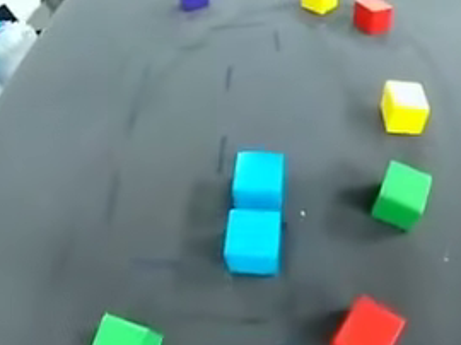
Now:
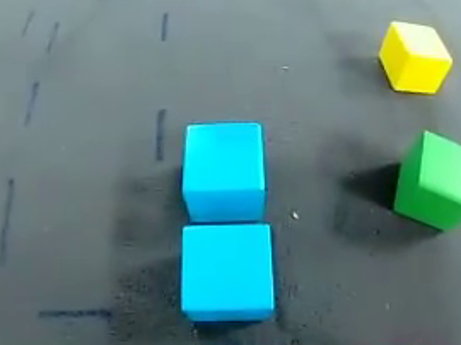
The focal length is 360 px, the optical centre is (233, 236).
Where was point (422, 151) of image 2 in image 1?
[387, 174]
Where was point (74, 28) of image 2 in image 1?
[160, 71]
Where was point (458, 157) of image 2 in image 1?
[414, 179]
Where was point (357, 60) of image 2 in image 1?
[365, 107]
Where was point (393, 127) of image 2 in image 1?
[381, 157]
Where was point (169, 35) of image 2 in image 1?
[231, 84]
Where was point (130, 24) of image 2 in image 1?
[203, 73]
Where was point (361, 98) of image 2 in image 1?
[361, 137]
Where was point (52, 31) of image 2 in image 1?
[143, 71]
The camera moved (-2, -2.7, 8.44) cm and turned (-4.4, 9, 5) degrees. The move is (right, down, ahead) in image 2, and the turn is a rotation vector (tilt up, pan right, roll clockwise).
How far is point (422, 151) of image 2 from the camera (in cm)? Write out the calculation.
In image 1: (387, 174)
Lens distortion: too large to triangulate
Depth ~ 13.3 cm
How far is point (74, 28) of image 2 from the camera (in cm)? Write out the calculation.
In image 1: (160, 71)
Lens distortion: too large to triangulate
Depth ~ 20.8 cm
